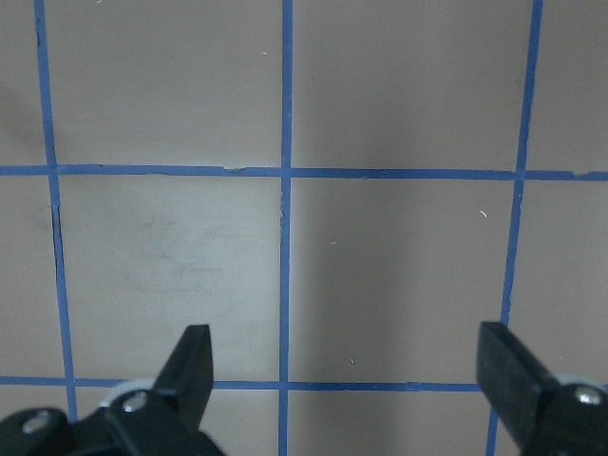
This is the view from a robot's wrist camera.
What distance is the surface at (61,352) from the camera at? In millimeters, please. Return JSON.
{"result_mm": 486}
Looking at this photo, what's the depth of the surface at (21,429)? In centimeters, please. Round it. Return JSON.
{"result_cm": 9}
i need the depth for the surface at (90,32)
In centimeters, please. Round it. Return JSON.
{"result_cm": 42}
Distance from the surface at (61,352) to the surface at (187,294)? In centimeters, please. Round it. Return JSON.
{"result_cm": 16}
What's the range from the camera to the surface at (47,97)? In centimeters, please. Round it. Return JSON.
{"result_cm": 44}
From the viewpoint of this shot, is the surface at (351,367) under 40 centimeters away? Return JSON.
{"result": false}
